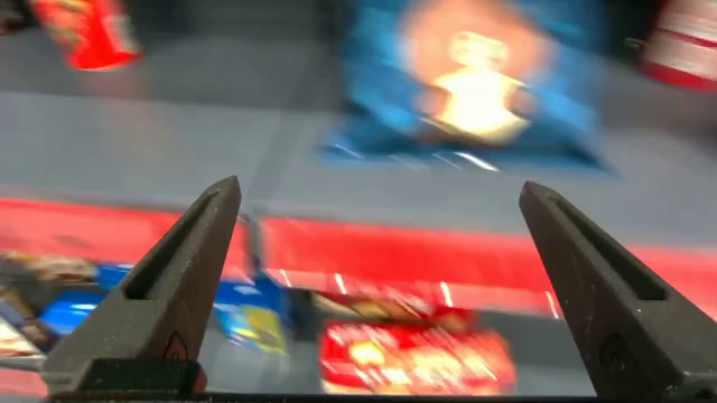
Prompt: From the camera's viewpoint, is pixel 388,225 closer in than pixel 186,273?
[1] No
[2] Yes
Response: 1

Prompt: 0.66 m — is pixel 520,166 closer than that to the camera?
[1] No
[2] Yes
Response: 2

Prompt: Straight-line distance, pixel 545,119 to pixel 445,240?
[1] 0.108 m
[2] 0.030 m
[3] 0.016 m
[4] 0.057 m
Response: 1

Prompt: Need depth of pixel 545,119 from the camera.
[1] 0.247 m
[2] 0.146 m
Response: 1

